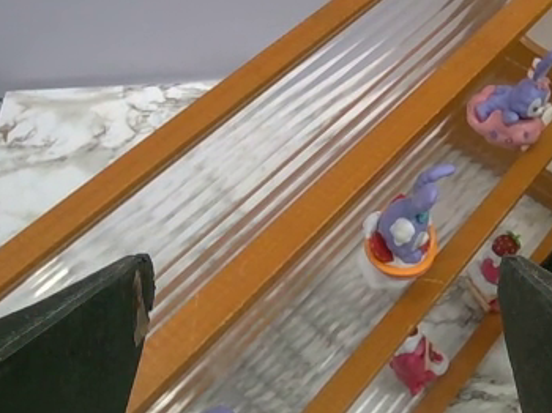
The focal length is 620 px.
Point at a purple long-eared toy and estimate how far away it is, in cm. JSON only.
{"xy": [402, 226], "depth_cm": 36.5}
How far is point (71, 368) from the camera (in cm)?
10.8
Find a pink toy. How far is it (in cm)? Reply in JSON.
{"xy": [417, 363], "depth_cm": 48.7}
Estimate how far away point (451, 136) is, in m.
0.509
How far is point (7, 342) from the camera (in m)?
0.093
